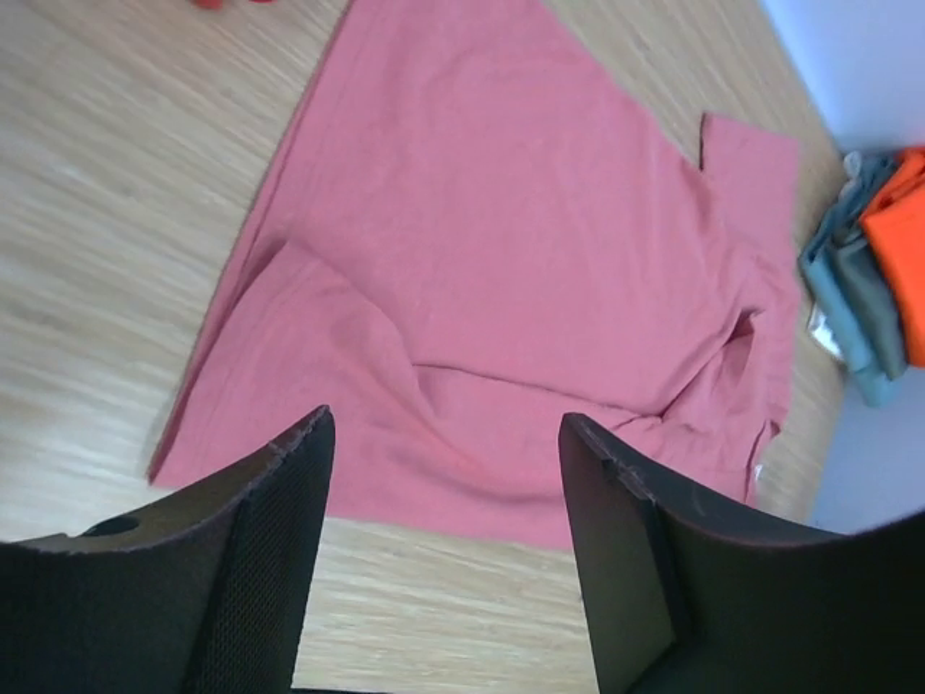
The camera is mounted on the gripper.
Check the distance from my fingertips to the pink cloth at [480, 253]. I need it in cm. Number only.
25
